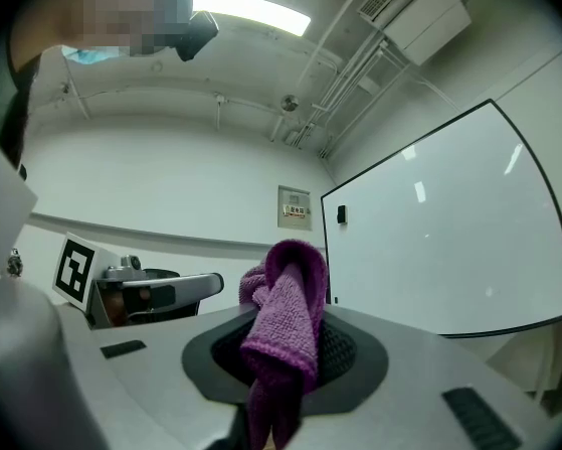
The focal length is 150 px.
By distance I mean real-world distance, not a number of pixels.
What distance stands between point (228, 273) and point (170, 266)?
58.9cm

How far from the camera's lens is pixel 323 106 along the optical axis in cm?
160.2

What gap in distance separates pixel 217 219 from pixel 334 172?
1775mm

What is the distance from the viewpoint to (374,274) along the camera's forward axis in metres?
0.673

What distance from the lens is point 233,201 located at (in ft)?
5.218

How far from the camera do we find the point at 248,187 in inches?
67.01

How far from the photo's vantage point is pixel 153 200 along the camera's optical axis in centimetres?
127.7

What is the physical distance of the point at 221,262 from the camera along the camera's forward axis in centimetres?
148.1

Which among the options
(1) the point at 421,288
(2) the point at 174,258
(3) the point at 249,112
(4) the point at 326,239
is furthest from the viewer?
(3) the point at 249,112

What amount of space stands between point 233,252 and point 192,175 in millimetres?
954

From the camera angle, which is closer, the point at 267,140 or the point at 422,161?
the point at 422,161

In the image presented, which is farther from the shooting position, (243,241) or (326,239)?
(243,241)

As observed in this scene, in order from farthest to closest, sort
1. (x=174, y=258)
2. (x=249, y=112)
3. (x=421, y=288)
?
(x=249, y=112), (x=174, y=258), (x=421, y=288)

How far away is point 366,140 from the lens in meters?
1.628

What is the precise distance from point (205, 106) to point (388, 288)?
260.3cm

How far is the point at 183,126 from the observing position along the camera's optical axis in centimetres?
162.6

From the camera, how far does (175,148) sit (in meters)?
1.506

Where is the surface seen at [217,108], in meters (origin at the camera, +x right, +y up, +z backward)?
(-0.769, 1.398, -1.490)

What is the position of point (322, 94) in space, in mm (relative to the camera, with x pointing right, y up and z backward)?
(516, 1698, -1563)

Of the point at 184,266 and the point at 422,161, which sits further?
the point at 184,266

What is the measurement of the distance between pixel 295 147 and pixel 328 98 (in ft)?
2.854

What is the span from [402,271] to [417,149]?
1.961 ft

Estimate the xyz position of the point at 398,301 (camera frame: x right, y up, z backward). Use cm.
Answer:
(53.4, -34.9, -53.5)
